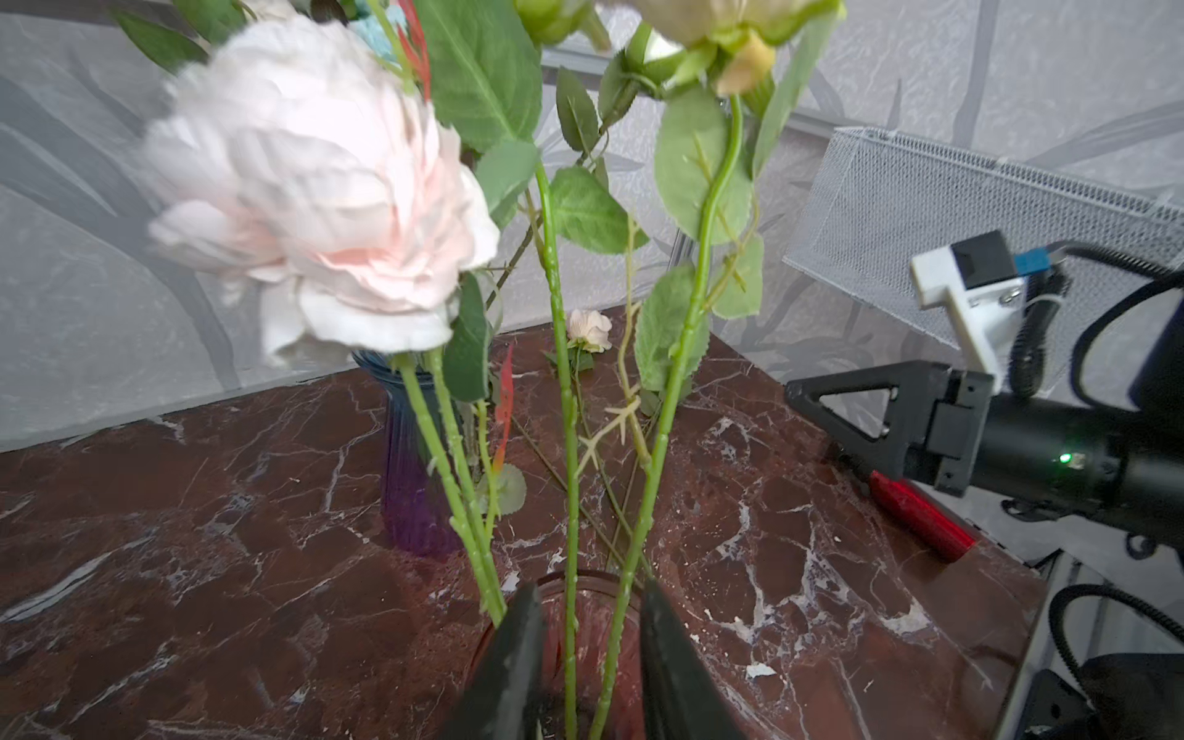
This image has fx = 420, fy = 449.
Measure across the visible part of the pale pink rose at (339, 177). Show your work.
Real span ~ 6.5 cm
Opposite edges: (224, 298), (420, 93)
Apparent span = sqrt((420 - 224)**2 + (298 - 93)**2) = 284 px
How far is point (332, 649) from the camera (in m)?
0.34
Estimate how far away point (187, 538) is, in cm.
38.5
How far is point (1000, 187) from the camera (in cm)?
49.7
